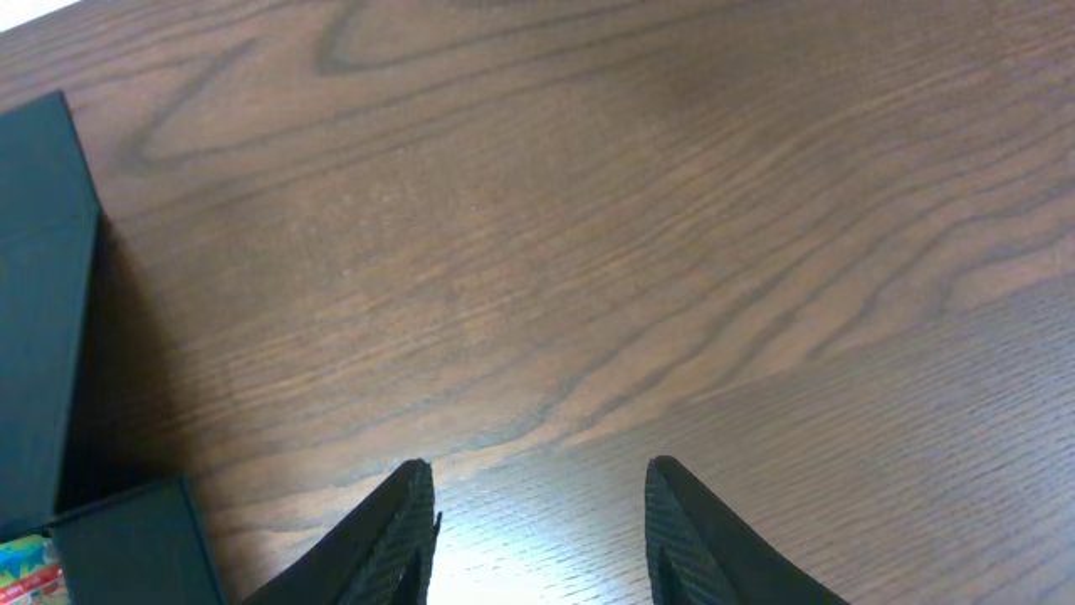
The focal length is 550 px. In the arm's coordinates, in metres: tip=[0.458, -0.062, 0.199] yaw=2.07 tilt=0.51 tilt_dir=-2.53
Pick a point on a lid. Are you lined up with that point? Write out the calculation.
Lid: pixel (46, 187)
Spot straight below the gripper: (558, 393)
Offset right in the picture: about -0.308 m
Offset up in the picture: about 0.120 m
Picture right, in the arm's axes = (cos(yaw), sin(yaw)) = (cos(2.07), sin(2.07)) = (-0.479, 0.878)
Picture up, in the arm's axes = (-sin(yaw), cos(yaw)) = (-0.878, -0.479)
Move = offset right * picture right + offset up * picture up = -0.308 * (-0.479, 0.878) + 0.120 * (-0.878, -0.479) = (0.042, -0.328) m
New position = tip + move = (0.458, -0.062) + (0.042, -0.328) = (0.500, -0.390) m
Distance to move = sqrt(0.042^2 + (-0.328)^2) = 0.331 m
Lined up (within 0.02 m)? 0.331 >= 0.02, so no
